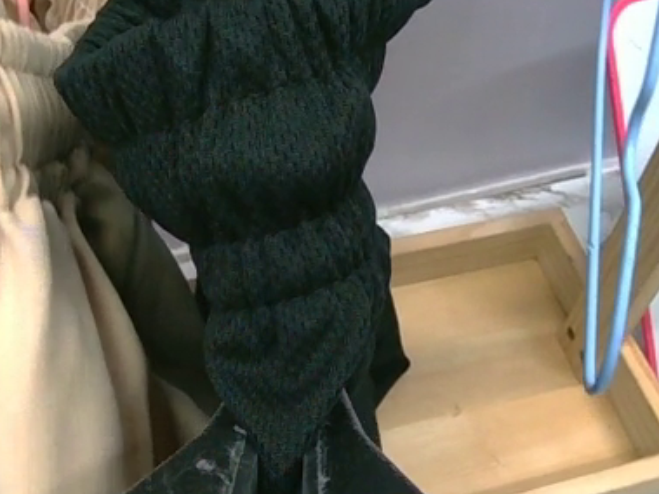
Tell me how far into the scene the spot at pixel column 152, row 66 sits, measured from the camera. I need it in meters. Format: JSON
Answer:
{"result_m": 0.102}
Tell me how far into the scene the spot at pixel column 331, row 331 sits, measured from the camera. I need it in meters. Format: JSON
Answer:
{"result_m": 0.107}
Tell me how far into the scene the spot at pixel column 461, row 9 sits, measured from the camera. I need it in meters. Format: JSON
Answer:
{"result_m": 0.555}
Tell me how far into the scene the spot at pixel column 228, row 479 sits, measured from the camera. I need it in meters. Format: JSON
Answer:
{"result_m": 0.088}
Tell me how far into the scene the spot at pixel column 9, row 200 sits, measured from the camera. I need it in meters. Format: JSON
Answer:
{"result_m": 0.133}
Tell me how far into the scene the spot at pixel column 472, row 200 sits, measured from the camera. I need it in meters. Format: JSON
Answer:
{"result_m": 0.711}
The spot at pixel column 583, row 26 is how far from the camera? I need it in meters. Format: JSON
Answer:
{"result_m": 0.603}
